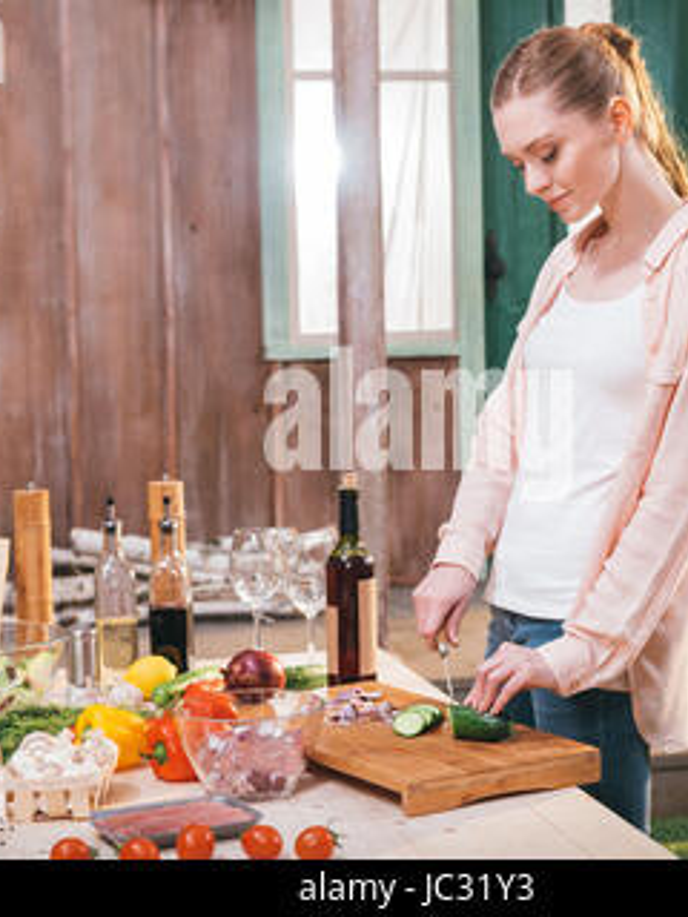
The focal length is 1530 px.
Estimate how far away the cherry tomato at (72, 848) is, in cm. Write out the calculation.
Edge pixels: (49, 851), (95, 851)
True size ≈ 4.4 cm
Apparent size = 95 - 49 = 46 px
Distance = focal length × true size / apparent size = 1530 × 4.4 / 46 = 146.3 cm
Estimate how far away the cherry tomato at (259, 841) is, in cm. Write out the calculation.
Edge pixels: (240, 841), (282, 841)
True size ≈ 4.1 cm
Apparent size = 282 - 240 = 42 px
Distance = focal length × true size / apparent size = 1530 × 4.1 / 42 = 149.4 cm
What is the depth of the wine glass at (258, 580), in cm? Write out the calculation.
Edge pixels: (254, 527), (254, 647)
True size ≈ 17.7 cm
Apparent size = 647 - 527 = 120 px
Distance = focal length × true size / apparent size = 1530 × 17.7 / 120 = 225.7 cm
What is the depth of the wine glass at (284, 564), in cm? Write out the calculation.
Edge pixels: (282, 526), (280, 593)
True size ≈ 9.9 cm
Apparent size = √((282 - 280)² + (593 - 526)²) = 67 px
Distance = focal length × true size / apparent size = 1530 × 9.9 / 67 = 226.1 cm
